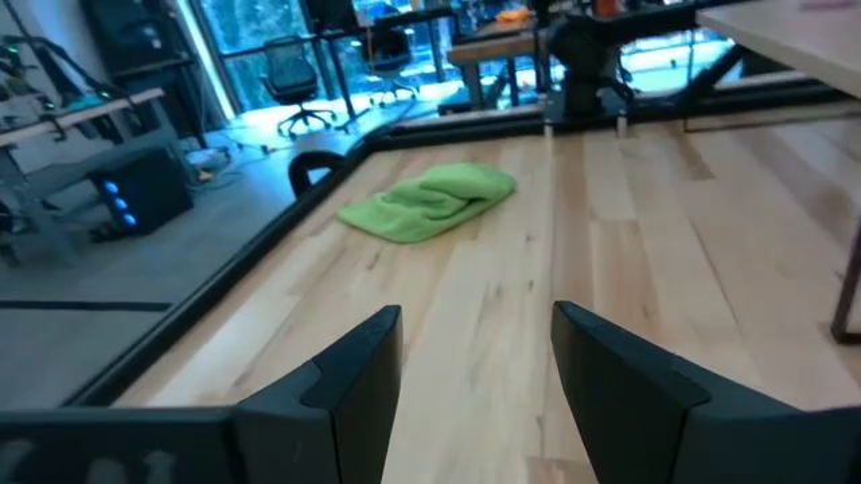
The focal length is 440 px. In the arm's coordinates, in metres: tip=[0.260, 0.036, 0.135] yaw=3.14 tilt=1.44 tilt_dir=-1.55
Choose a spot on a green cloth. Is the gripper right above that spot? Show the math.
Green cloth: at (432, 202)
Going straight down, the gripper lands: below the picture
Gap right in the picture ≈ -0.033 m
Gap up in the picture ≈ 0.346 m
Picture right, in the arm's axes = (cos(yaw), sin(yaw)) = (cos(3.14), sin(3.14)) = (-1.000, 0.002)
Picture up, in the arm's axes = (-sin(yaw), cos(yaw)) = (-0.002, -1.000)
Move = gap right × picture right + gap up × picture up = -0.033 × (-1.000, 0.002) + 0.346 × (-0.002, -1.000) = (0.032, -0.346) m
Goal = tip + move = (0.260, 0.036) + (0.032, -0.346) = (0.292, -0.310) m
Length of the move = √(0.032² + (-0.346)²) = 0.347 m
Lined up (within 0.02 m)? 0.347 ≥ 0.02, so no
